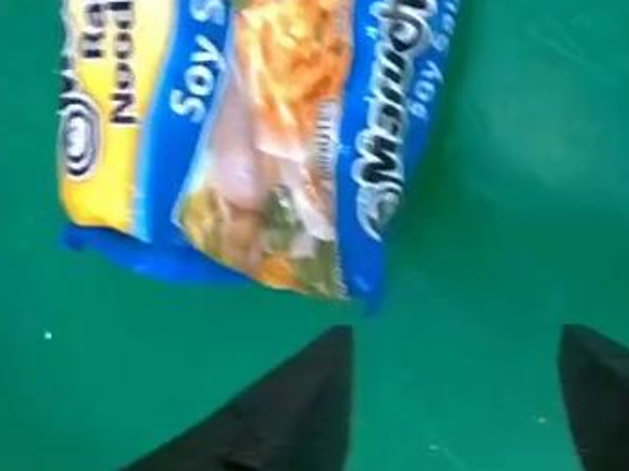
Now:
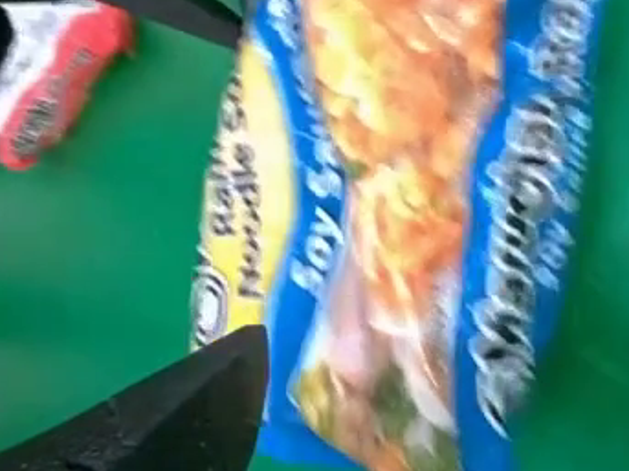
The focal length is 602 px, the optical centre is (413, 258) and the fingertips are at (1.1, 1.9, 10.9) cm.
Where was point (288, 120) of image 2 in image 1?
out of view
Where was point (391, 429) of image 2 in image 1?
[277, 243]
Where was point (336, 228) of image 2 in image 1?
[219, 55]
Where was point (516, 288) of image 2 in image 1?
[393, 117]
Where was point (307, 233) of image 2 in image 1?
[187, 63]
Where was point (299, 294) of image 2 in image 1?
[180, 122]
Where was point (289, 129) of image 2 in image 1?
out of view
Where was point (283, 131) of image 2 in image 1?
out of view
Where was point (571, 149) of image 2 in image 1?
out of view
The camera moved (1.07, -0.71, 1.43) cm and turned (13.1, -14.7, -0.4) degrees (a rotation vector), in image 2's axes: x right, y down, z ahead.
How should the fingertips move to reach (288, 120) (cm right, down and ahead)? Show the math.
Match in image 1: out of view, so can't triangulate
Depth ~ 14.2 cm
Right of the camera = (x - centre x) * depth / focal length = (288 - 413) * 14.2 / 602 = -2.9 cm
Down from the camera = (y - centre y) * depth / focal length = (120 - 258) * 14.2 / 602 = -3.3 cm
From the fingertips = (right, down, depth) - fingertips = (-2.9, -3.3, 14.2) - (1.1, 1.9, 10.9) = (-4.0, -5.2, 3.3) cm
Would closing now pinch that exact spot? no
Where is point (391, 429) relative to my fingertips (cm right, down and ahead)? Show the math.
Match in image 1: (277, 243)
Lens distortion: small
Corrected for the turn = (277, 243) rotated by (-13.1, 14.7, 0.4) degrees = (433, 381)
Shift in y = 381 - 429 = -48 px
Pixels from centre = 381 - 258 = 123 px
Depth = (focal length * move down - pixels from centre * move ahead) / shift = (602 * (-0.71) - 123 * 1.43) / (-48) = (-427.42 - 175.89) / (-48) = -603.31 / (-48) = 12.6 cm
Right of the camera = (x - centre x) * depth / focal length = (391 - 413) * 12.6 / 602 = -0.5 cm
Down from the camera = (y - centre y) * depth / focal length = (429 - 258) * 12.6 / 602 = 3.6 cm
From the fingertips = (right, down, depth) - fingertips = (-0.5, 3.6, 12.6) - (1.1, 1.9, 10.9) = (-1.6, 1.7, 1.7) cm
Would closing now pinch that exact spot? no
